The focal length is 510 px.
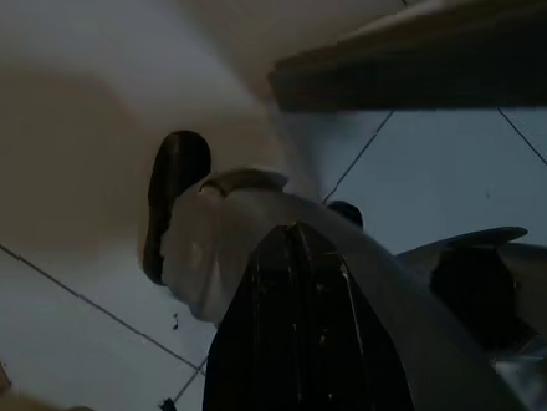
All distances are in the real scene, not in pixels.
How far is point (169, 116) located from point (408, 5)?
370 mm

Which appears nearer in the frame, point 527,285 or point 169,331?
point 527,285

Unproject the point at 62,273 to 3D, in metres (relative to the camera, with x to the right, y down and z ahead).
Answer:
(-0.265, 0.085, 0.632)

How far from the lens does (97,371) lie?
0.667 metres

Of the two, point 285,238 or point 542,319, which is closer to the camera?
point 285,238

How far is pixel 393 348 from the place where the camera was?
0.262 ft

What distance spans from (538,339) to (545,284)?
0.052m

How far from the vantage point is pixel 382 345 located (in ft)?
0.259

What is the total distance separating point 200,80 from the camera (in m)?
0.642

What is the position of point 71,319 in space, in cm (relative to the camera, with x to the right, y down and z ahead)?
(-25.9, 14.6, 64.6)

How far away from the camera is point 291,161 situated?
69.6 cm

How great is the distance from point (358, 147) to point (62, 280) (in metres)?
0.434

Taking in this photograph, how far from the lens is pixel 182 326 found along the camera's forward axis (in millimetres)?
693

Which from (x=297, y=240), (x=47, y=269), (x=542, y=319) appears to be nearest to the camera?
(x=297, y=240)

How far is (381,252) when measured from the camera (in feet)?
0.556

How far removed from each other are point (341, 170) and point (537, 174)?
36.3cm

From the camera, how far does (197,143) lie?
648 mm

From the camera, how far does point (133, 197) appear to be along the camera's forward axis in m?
0.642

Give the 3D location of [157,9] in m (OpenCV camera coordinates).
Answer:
(-0.143, -0.240, 0.611)

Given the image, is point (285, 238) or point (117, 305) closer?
point (285, 238)

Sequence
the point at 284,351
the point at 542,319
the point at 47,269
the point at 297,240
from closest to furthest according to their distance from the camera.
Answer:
1. the point at 284,351
2. the point at 297,240
3. the point at 542,319
4. the point at 47,269

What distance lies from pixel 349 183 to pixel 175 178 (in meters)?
0.248

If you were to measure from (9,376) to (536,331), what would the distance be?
23.45 inches
